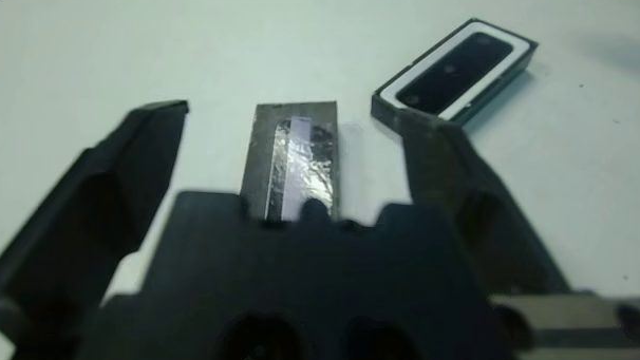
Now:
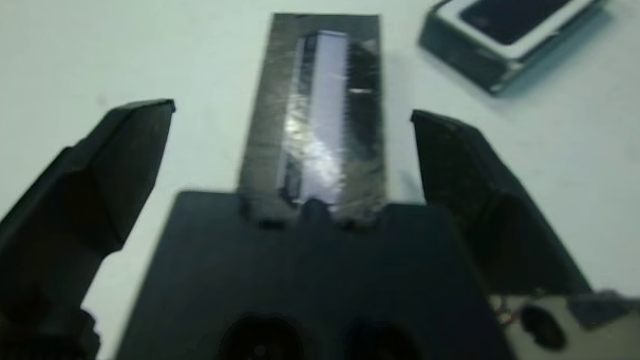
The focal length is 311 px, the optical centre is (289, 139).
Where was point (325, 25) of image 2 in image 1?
[295, 112]
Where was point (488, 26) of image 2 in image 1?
[419, 103]
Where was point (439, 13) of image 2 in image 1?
[381, 95]
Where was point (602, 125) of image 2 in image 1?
[521, 173]
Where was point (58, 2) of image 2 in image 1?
[90, 102]
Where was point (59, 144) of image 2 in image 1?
hidden
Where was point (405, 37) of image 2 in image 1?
[362, 111]
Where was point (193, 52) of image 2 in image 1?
[198, 137]
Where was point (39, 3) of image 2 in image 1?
[75, 104]
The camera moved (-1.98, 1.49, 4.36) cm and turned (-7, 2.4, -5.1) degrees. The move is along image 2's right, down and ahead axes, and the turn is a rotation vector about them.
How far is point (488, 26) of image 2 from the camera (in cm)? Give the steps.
Match in image 1: (419, 103)
Lens distortion: small
Corrected for the turn = (419, 103) rotated by (7, -2.4, 5.1) degrees = (411, 76)
Parallax in x = 411 - 488 = -77 px
Pixels from centre = 411 - 289 = 122 px
Depth = (focal length * move right - pixels from centre * move ahead) / parallax = (311 * (-1.98) - 122 * 4.36) / (-77) = (-615.78 - 531.92) / (-77) = -1147.7 / (-77) = 14.9 cm
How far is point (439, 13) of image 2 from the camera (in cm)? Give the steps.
Match in image 1: (381, 95)
Lens distortion: small
Corrected for the turn = (381, 95) rotated by (7, -2.4, 5.1) degrees = (374, 64)
Parallax in x = 374 - 439 = -65 px
Pixels from centre = 374 - 289 = 85 px
Depth = (focal length * move right - pixels from centre * move ahead) / parallax = (311 * (-1.98) - 85 * 4.36) / (-65) = (-615.78 - 370.6) / (-65) = -986.38 / (-65) = 15.2 cm
